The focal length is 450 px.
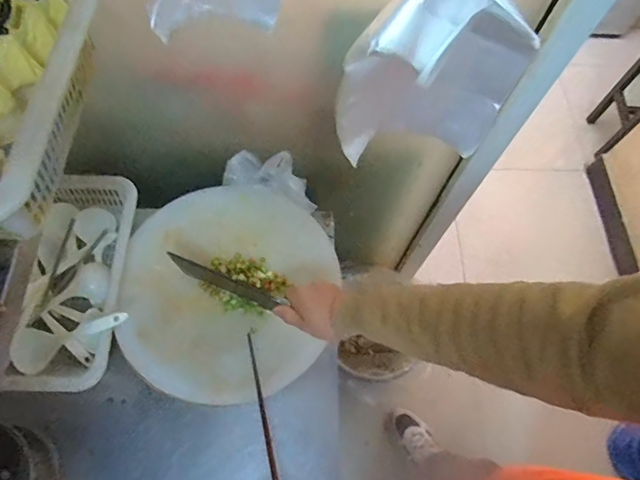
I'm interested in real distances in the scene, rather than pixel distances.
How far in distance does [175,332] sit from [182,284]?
0.257 ft

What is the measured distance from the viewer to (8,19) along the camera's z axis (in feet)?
1.30

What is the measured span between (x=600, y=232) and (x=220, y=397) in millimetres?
1658

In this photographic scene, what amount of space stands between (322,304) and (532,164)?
166.2 cm

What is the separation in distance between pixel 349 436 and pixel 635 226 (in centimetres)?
129.3

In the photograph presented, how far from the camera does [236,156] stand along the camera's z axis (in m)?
0.80

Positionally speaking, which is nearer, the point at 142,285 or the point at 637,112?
the point at 142,285

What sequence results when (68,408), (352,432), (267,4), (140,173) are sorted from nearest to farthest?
(267,4), (68,408), (140,173), (352,432)

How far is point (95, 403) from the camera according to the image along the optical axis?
2.277 feet

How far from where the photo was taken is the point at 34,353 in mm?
690

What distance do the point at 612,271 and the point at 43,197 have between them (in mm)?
1833

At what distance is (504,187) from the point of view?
186.7 centimetres

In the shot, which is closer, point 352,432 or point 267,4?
point 267,4

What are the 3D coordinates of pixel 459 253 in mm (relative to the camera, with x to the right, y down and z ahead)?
(505, 50, 1647)

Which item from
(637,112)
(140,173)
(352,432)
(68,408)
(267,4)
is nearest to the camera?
(267,4)

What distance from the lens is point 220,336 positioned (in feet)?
2.32

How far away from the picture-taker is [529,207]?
1813 mm

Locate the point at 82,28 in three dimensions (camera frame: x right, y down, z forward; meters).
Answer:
(-0.200, -0.178, 0.372)

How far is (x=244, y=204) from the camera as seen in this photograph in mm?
783

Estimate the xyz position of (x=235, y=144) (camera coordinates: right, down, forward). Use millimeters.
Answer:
(-149, -168, 784)

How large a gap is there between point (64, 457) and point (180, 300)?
0.929ft

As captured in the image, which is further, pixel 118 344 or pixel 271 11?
pixel 118 344

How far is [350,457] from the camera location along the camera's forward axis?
1.40 metres
